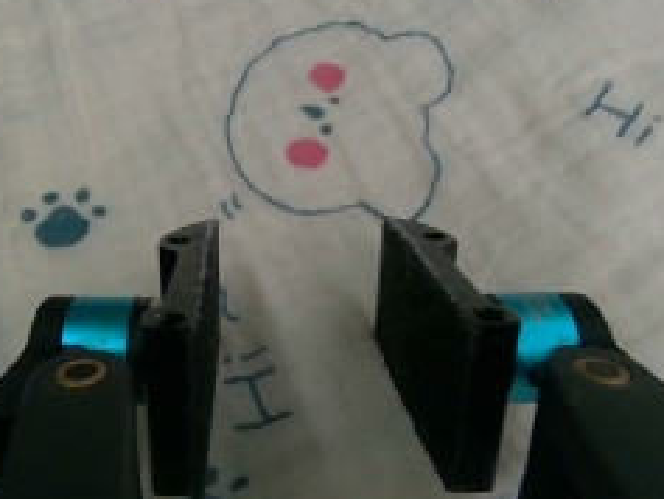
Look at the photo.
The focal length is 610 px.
Prompt: Who's closer to the camera, pixel [306, 371] or pixel [640, 169]?
Response: pixel [306, 371]

Prompt: Which one is less deep in the scene, pixel [505, 166] or pixel [320, 385]?
Response: pixel [320, 385]

Prompt: Range to pixel [228, 43], in meters?
Response: 0.153 m

Prompt: What distance is pixel [617, 304] from the camera at, in meters?
Response: 0.121 m

Prompt: how far away is pixel [334, 197] from the camera in this shot
In meters, please.
Response: 0.131 m

Prompt: distance from pixel [640, 169] to pixel [334, 197], in meters?
Response: 0.063 m

